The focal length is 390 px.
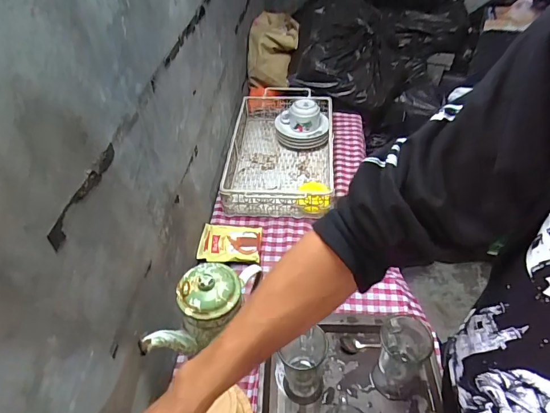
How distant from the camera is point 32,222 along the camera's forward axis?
334 millimetres

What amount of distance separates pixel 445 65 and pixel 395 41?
292mm

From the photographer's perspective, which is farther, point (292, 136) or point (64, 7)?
point (292, 136)

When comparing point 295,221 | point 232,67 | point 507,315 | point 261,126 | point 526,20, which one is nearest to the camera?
point 507,315

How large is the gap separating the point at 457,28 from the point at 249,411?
165.9 centimetres

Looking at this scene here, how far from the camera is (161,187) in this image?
1.989 ft

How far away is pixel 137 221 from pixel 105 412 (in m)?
0.23

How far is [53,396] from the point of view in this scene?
367mm

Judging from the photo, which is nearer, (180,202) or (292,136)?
(180,202)

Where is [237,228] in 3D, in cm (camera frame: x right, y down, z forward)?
(-8.1, 4.8, 85.1)

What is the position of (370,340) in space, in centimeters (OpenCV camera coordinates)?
(17.3, 24.4, 70.9)

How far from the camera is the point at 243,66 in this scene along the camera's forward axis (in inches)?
44.92

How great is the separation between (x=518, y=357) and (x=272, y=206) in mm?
616

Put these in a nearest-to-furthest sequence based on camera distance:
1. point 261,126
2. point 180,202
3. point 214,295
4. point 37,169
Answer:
point 37,169 < point 214,295 < point 180,202 < point 261,126

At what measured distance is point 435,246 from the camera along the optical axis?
285 mm

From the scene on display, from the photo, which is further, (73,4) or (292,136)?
(292,136)

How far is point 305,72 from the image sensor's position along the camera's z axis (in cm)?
117.6

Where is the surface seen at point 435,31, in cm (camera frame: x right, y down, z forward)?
(65.6, -71.5, 160.0)

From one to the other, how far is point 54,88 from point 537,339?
0.44 m

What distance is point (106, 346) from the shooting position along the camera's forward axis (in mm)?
469

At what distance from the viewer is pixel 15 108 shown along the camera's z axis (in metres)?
0.31

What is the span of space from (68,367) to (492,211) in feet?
1.34

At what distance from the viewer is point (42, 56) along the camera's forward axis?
1.092ft
